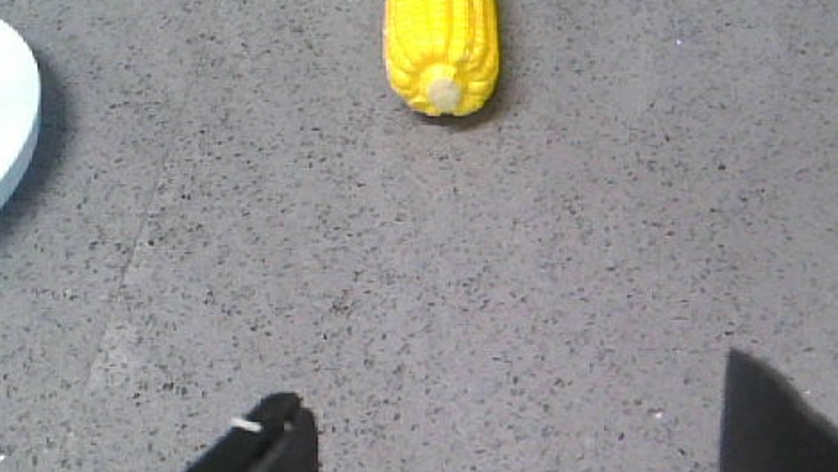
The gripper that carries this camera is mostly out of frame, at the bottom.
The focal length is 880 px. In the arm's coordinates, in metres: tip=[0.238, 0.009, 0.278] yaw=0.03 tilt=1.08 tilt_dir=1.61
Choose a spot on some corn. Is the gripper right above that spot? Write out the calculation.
Corn: at (438, 33)
Where the gripper would land: below the picture
Error right in the picture ≈ -0.035 m
Error up in the picture ≈ 0.241 m
Picture right, in the arm's axes = (cos(yaw), sin(yaw)) = (cos(0.03), sin(0.03)) = (1.000, 0.030)
Picture up, in the arm's axes = (-sin(yaw), cos(yaw)) = (-0.030, 1.000)
Move = error right × picture right + error up × picture up = -0.035 × (1.000, 0.030) + 0.241 × (-0.030, 1.000) = (-0.042, 0.240) m
Target = tip + move = (0.238, 0.009) + (-0.042, 0.240) = (0.196, 0.249) m
Distance to move = √((-0.042)² + 0.240²) = 0.244 m
Lined up (within 0.02 m)? 0.244 ≥ 0.02, so no
